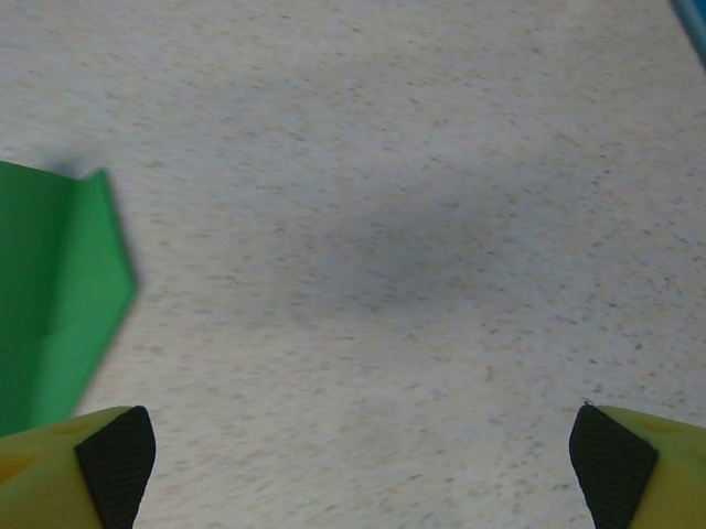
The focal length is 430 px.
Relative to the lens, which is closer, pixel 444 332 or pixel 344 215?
pixel 444 332

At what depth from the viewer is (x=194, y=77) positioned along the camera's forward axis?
32.0 centimetres

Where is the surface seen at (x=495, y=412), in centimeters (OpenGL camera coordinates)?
(7.6, -7.8, -23.3)

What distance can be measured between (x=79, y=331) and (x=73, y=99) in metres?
0.180

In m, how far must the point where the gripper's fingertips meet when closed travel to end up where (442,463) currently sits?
0.155

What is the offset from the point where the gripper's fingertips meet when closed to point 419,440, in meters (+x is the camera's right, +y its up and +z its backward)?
(0.033, -0.057, -0.136)

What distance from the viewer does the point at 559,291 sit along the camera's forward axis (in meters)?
0.255

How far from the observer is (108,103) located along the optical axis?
31.5 cm

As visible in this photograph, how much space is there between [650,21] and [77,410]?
1.552ft

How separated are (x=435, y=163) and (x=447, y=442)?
0.173 metres

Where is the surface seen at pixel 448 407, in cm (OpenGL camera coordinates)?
(5.1, -7.5, -23.5)

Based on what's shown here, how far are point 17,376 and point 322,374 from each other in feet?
0.571

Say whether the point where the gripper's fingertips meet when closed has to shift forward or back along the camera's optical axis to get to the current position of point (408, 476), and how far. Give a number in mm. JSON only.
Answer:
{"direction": "forward", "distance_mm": 130}

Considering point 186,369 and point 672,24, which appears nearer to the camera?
point 186,369

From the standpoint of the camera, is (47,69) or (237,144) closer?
(237,144)

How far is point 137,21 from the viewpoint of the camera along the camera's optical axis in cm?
34.3

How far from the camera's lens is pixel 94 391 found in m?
0.243

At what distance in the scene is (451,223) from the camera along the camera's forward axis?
0.272 metres

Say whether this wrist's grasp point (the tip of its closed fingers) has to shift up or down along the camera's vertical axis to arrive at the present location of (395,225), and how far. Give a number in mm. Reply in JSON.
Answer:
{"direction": "up", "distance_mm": 62}

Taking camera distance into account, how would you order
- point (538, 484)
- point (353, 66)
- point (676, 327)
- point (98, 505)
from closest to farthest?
point (98, 505), point (538, 484), point (676, 327), point (353, 66)

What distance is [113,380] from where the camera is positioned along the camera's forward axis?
0.245 metres

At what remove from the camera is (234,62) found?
324 millimetres

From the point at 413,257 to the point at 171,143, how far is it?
0.186 metres

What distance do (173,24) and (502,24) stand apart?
0.847 ft

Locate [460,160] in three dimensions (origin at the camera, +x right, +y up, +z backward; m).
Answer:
(0.071, 0.073, -0.288)

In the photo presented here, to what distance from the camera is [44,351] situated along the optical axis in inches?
9.94

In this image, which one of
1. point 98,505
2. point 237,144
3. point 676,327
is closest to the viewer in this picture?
point 98,505
